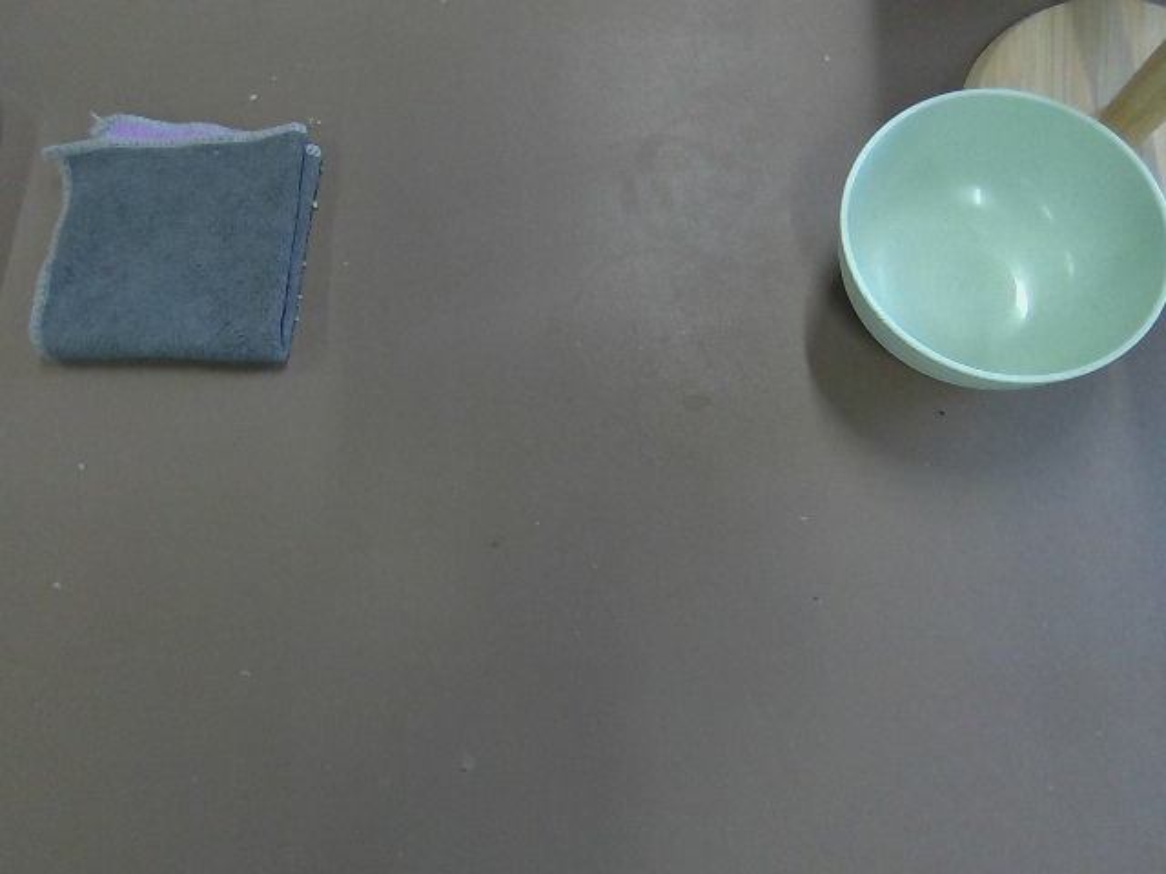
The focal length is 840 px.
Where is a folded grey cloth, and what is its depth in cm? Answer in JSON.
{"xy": [173, 246], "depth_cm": 41.2}
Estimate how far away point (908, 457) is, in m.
0.378
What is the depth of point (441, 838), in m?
0.344
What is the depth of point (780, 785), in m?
0.345
